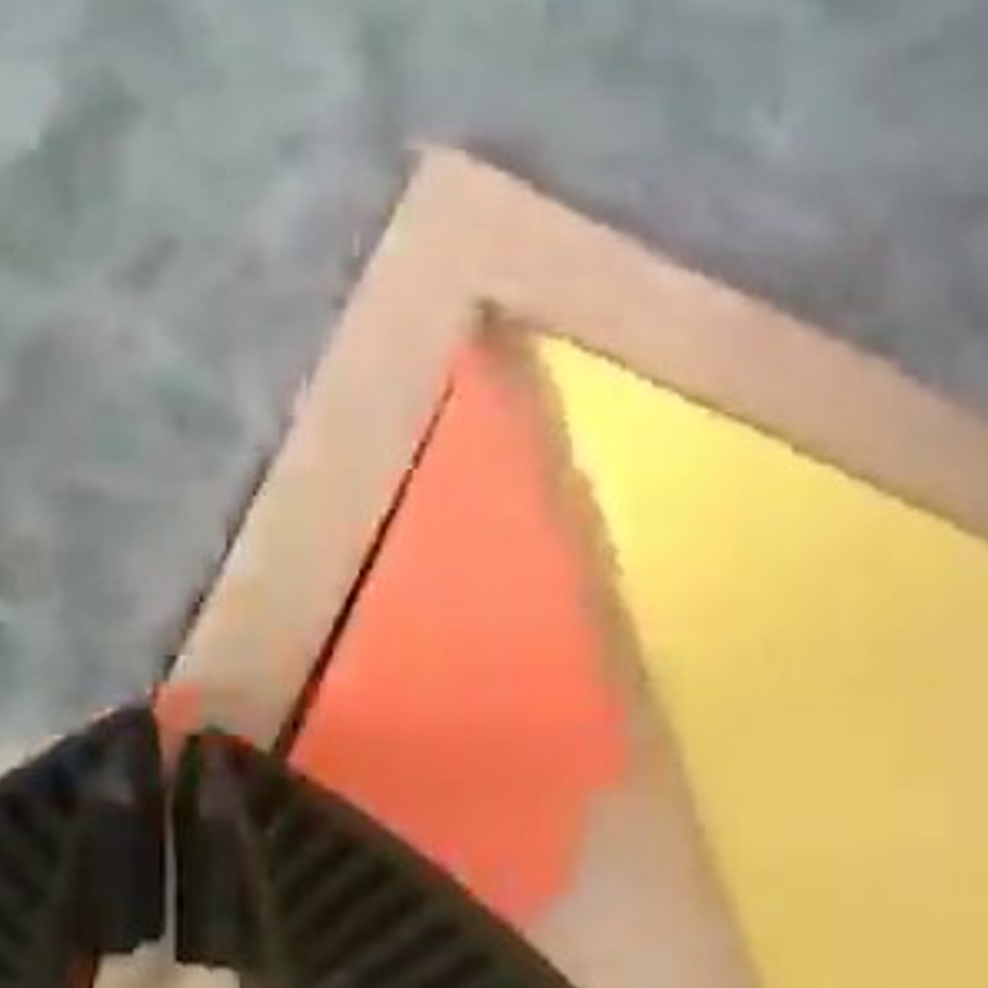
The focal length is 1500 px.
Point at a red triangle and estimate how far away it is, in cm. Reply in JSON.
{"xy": [464, 720], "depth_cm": 12.5}
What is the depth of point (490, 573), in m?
0.124
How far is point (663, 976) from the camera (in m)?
0.129
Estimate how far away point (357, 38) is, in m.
0.130
